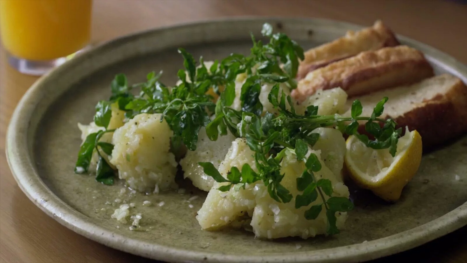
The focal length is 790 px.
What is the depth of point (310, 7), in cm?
69.5
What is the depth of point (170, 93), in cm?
44.0
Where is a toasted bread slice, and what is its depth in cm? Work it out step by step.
Location: (367, 72)
Edges: (293, 90), (428, 62)
Size in the image = sqrt((428 - 293)^2 + (90 - 62)^2) = 138 px
Real size: about 8.4 cm
Distance = focal length * real size / size in the image = 790 * 8.4 / 138 = 48.1 cm
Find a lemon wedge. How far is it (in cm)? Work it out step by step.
Location: (384, 164)
Edges: (347, 170), (421, 160)
Size in the image = sqrt((421 - 347)^2 + (170 - 160)^2) = 75 px
Real size: about 3.8 cm
Distance = focal length * real size / size in the image = 790 * 3.8 / 75 = 40.0 cm
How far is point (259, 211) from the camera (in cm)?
37.2
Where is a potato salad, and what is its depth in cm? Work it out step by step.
Location: (235, 140)
Edges: (79, 124), (392, 155)
Size in the image = sqrt((392 - 79)^2 + (155 - 124)^2) = 315 px
Real size: about 16.3 cm
Distance = focal length * real size / size in the image = 790 * 16.3 / 315 = 40.9 cm
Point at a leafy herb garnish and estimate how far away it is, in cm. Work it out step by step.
Location: (242, 122)
Edges: (98, 103), (394, 148)
Size in the image = sqrt((394 - 98)^2 + (148 - 103)^2) = 299 px
Real size: about 15.5 cm
Distance = focal length * real size / size in the image = 790 * 15.5 / 299 = 41.0 cm
